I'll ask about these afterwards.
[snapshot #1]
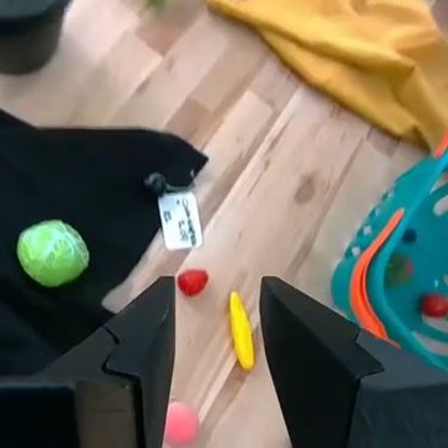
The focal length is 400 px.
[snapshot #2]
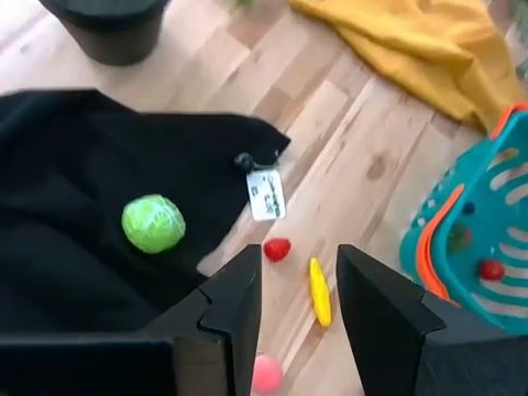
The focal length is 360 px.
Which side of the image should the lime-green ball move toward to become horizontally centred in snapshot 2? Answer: right
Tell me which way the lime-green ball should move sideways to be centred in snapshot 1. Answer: right
